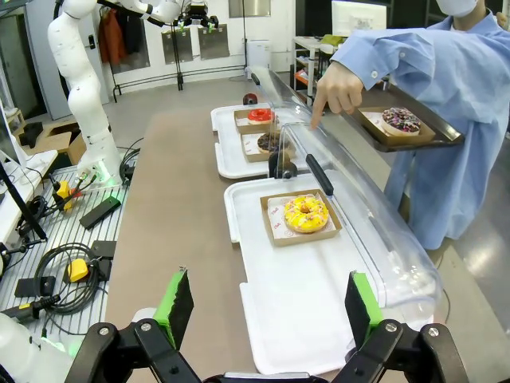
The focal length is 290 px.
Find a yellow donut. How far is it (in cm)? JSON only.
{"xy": [307, 213], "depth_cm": 60.1}
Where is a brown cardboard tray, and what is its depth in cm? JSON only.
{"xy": [321, 234], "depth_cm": 56.6}
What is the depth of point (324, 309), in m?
0.457
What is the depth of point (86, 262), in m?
0.693
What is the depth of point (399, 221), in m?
0.391
